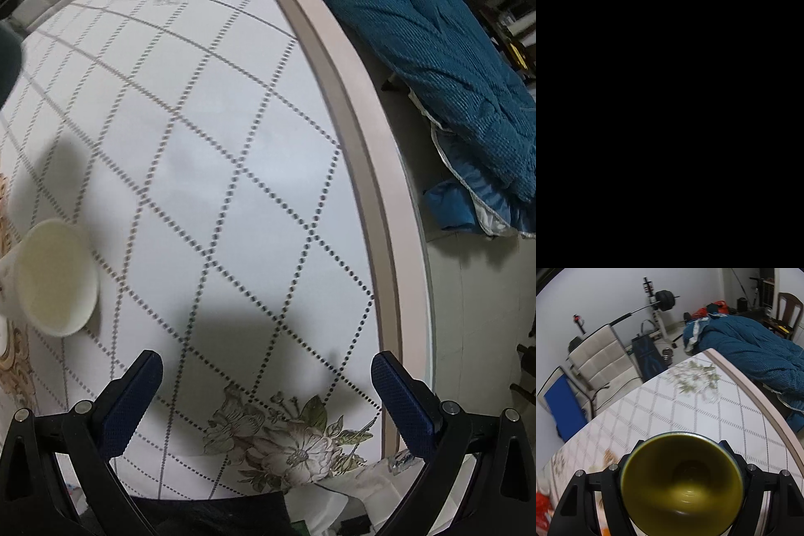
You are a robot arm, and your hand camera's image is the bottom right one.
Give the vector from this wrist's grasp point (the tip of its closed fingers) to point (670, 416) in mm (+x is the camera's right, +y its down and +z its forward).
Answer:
(-10, -5, 189)

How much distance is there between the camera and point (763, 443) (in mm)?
217

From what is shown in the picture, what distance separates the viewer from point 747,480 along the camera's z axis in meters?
0.057

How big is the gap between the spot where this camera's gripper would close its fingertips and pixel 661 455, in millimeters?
40

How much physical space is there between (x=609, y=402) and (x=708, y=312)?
1.932m

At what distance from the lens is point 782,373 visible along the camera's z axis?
60.4cm

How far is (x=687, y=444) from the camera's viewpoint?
8.7 cm

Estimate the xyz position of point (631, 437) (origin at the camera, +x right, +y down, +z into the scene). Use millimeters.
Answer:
(-102, 92, 314)

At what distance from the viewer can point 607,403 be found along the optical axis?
2.797ft

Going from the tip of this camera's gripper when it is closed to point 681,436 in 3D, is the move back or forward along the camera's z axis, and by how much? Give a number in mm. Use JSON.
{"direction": "back", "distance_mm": 47}

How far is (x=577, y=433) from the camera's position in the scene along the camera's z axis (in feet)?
1.241

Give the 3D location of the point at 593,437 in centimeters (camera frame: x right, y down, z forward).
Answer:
(-25.3, 11.2, 34.7)

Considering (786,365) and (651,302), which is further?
(651,302)

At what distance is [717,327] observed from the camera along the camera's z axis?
1.089 m

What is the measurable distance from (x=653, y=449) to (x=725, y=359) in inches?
15.19

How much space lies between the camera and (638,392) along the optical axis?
0.387 meters

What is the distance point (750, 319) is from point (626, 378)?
58.21 inches

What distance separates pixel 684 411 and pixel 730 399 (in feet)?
0.400

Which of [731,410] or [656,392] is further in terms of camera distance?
[656,392]

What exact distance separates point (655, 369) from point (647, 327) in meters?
0.986

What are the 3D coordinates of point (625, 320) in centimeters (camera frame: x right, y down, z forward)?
(-67.6, -120.4, 151.1)

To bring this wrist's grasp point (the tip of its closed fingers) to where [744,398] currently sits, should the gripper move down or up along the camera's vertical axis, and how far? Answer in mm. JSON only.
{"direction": "up", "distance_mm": 52}

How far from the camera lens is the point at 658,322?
63.50 inches

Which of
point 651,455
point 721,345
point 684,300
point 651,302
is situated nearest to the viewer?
point 651,455

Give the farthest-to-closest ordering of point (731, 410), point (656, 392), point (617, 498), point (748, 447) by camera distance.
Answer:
point (656, 392), point (731, 410), point (748, 447), point (617, 498)

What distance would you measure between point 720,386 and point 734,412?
0.086m

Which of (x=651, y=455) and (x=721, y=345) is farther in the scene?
(x=721, y=345)
